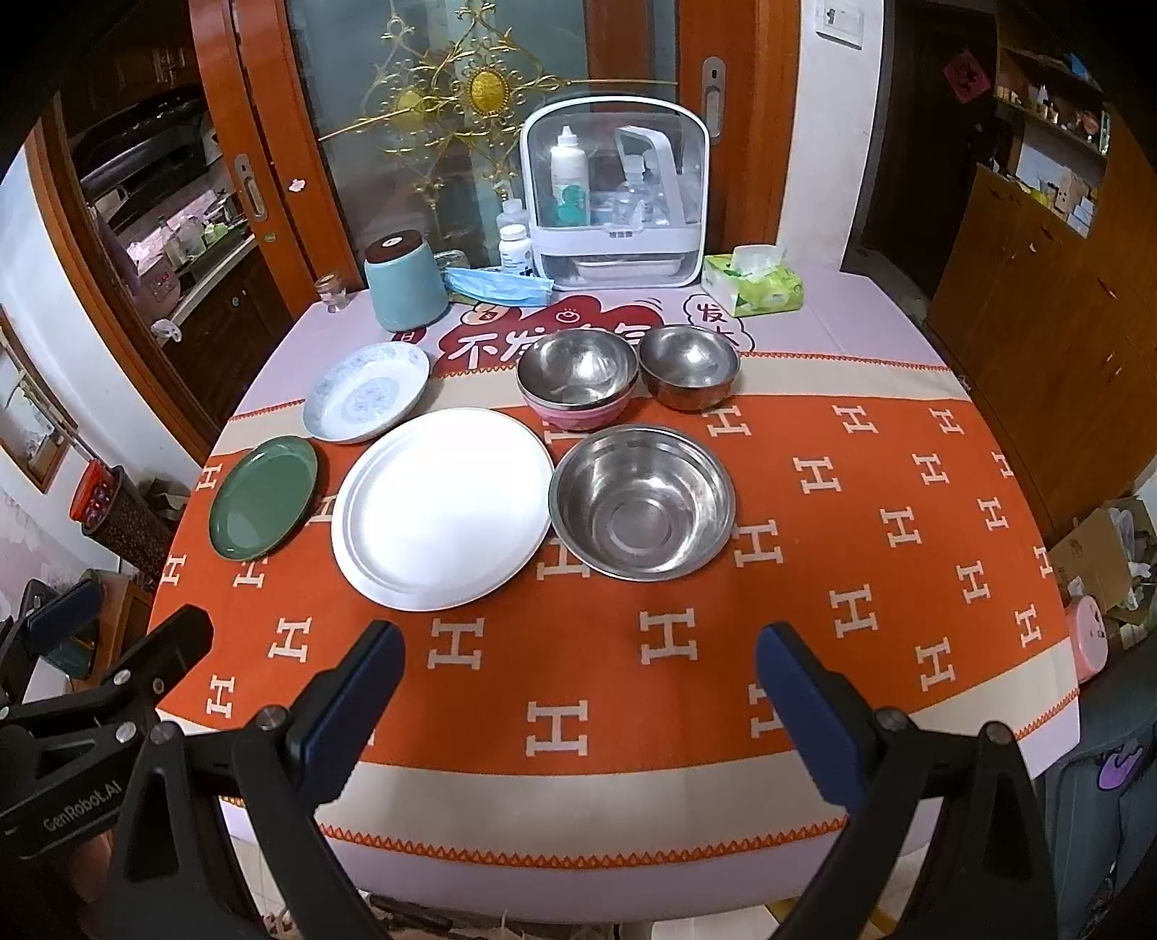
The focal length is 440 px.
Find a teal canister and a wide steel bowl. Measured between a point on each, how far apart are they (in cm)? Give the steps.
Teal canister: pixel (407, 291), depth ≈ 53.9 cm
Wide steel bowl: pixel (641, 500), depth ≈ 39.9 cm
Gap across the image ≈ 41.7 cm
Depth gap = 53.9 − 39.9 = 14.0 cm
Total distance = √(gap across the image² + depth gap²) = √(41.7² + 14.0²) = 44.0 cm
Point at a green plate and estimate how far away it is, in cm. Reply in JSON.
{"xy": [267, 494], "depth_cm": 42.9}
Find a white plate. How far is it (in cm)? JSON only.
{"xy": [440, 513], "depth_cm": 40.4}
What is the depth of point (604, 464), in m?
0.392
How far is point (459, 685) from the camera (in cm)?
31.5
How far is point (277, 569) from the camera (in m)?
0.377
